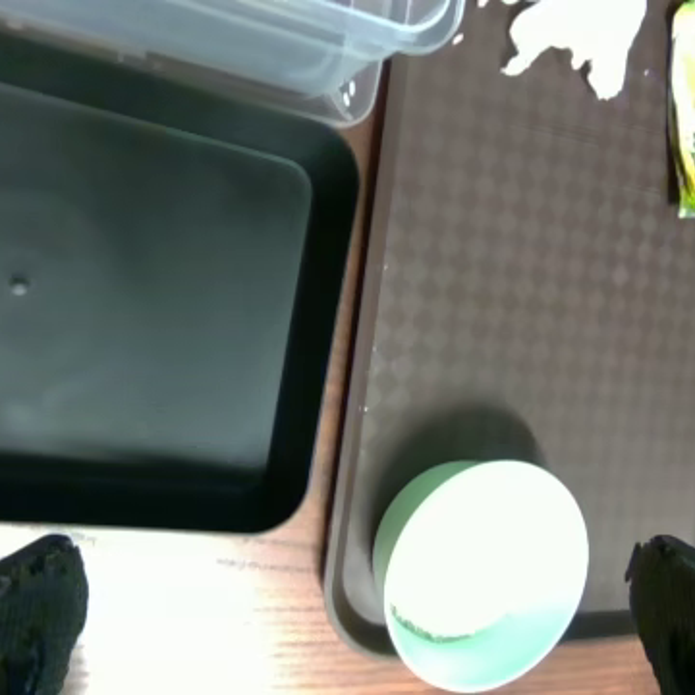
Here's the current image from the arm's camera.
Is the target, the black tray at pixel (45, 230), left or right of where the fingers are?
left
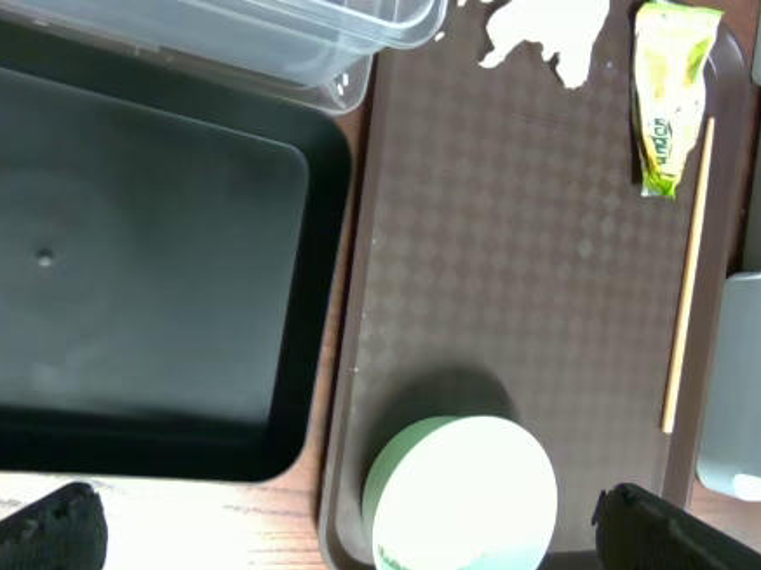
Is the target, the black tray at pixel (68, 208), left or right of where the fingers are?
left
